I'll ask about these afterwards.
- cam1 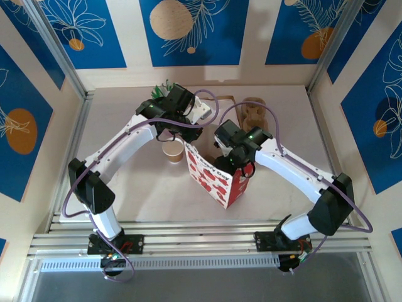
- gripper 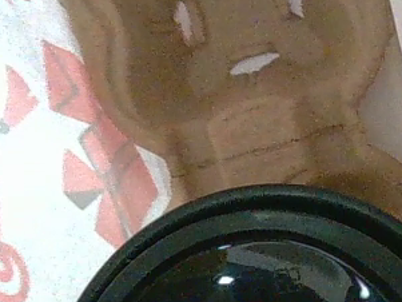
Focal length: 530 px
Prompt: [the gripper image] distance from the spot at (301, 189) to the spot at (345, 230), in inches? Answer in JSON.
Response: {"value_in": 0.6}

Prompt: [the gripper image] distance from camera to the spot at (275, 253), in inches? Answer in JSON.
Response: {"value_in": 3.9}

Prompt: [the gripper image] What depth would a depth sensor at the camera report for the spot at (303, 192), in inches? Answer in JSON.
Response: {"value_in": 4.2}

